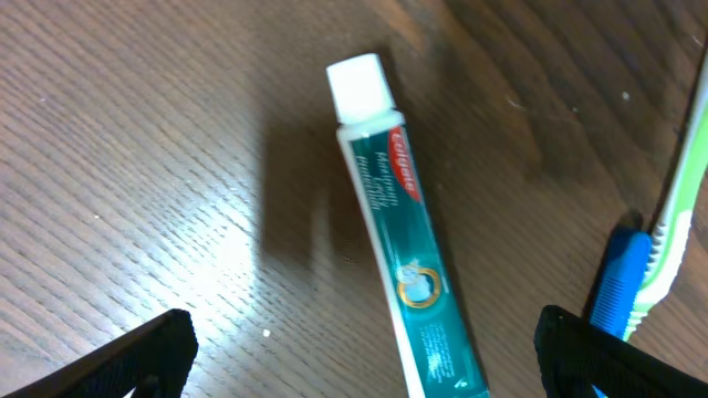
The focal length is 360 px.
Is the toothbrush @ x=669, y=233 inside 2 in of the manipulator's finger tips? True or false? False.
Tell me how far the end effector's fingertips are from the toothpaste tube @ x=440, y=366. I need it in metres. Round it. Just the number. 0.05
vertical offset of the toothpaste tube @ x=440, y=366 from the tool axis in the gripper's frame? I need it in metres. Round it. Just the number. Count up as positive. -0.04
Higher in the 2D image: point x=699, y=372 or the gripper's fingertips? The gripper's fingertips.
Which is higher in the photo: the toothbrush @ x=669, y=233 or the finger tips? The toothbrush @ x=669, y=233.
